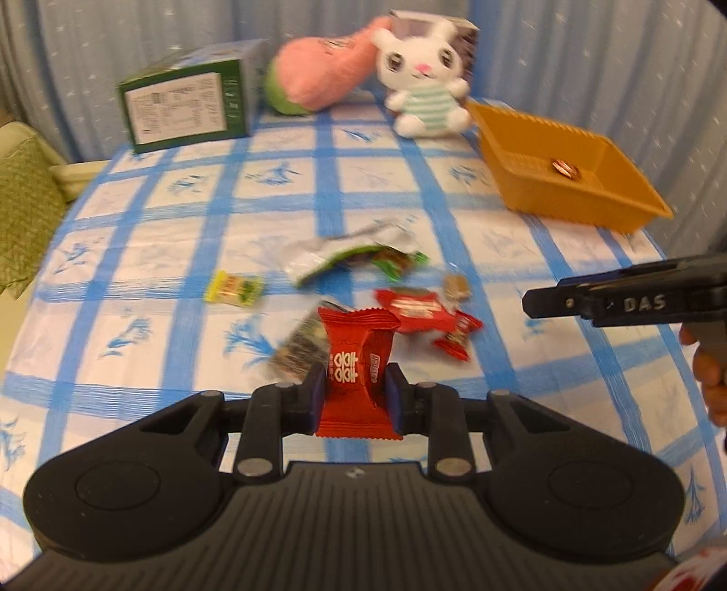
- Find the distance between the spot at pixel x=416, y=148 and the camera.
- Along the camera's viewing axis, the spot at pixel x=416, y=148 is 448 mm out.
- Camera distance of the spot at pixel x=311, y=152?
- Along the camera's viewing axis, the spot at pixel x=311, y=152 is 428 mm out.
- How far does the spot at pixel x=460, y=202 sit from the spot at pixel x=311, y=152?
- distance from the spot at pixel x=311, y=152 to the spot at pixel x=460, y=202 is roughly 206 mm
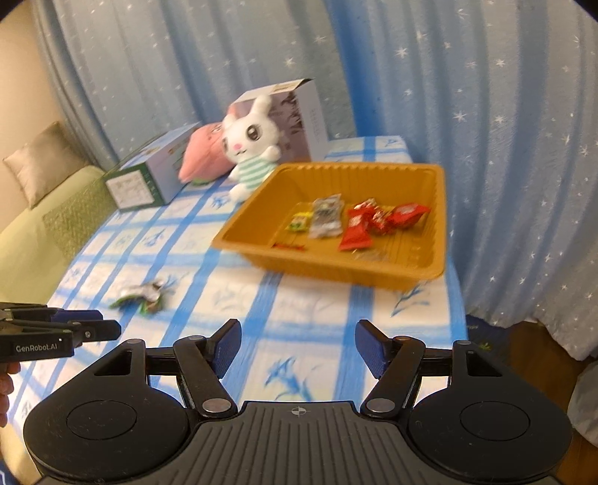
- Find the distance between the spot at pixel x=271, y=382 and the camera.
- Along the camera's viewing axis, the spot at pixel x=271, y=382 is 271 mm out.
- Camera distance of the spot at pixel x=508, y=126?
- Along the camera's viewing axis, the spot at pixel x=508, y=126 is 423 mm out.
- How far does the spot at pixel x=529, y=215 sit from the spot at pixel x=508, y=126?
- distance from the spot at pixel x=508, y=126 to the spot at pixel x=529, y=215 is roughly 298 mm
